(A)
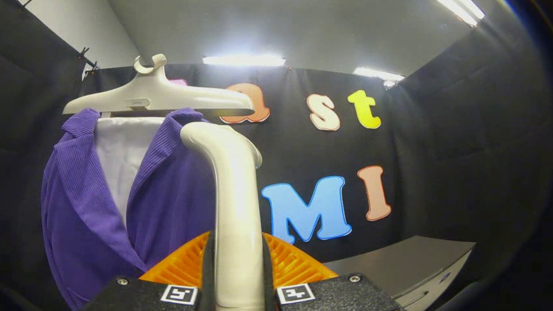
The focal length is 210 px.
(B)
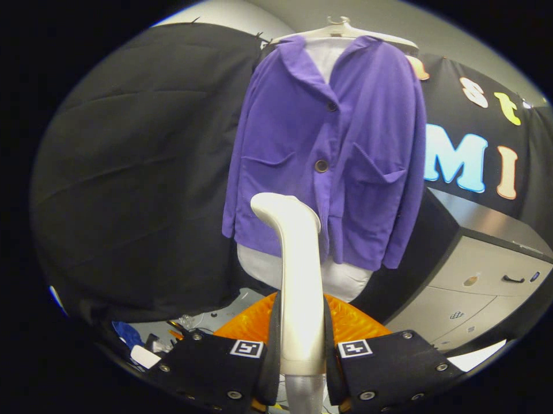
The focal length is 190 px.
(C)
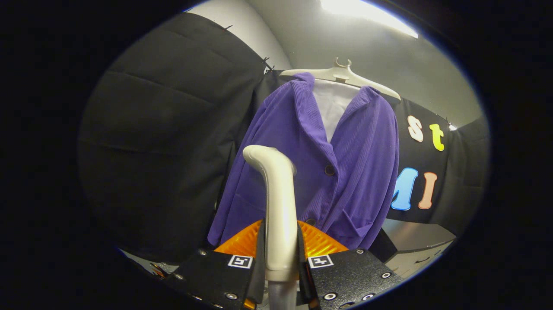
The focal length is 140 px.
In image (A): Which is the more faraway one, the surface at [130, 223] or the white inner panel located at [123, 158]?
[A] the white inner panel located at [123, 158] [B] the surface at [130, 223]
[A] the white inner panel located at [123, 158]

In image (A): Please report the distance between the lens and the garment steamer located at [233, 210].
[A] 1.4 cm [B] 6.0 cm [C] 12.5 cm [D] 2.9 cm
[C] 12.5 cm

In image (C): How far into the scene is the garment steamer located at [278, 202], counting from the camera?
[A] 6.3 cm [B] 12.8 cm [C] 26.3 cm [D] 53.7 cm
[B] 12.8 cm

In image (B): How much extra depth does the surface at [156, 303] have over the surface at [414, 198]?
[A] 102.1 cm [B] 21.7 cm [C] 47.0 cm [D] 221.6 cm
[C] 47.0 cm

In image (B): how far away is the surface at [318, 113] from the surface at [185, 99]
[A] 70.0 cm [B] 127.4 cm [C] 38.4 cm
[A] 70.0 cm

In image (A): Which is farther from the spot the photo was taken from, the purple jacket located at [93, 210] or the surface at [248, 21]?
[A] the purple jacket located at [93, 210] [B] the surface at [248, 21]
[B] the surface at [248, 21]

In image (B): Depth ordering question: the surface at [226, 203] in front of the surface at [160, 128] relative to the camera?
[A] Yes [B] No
[A] Yes

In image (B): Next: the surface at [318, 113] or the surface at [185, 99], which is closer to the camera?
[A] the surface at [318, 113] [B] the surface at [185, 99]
[A] the surface at [318, 113]

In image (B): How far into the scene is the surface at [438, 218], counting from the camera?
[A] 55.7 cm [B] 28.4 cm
[B] 28.4 cm

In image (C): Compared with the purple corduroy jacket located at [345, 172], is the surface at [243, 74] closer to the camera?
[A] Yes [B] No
[B] No

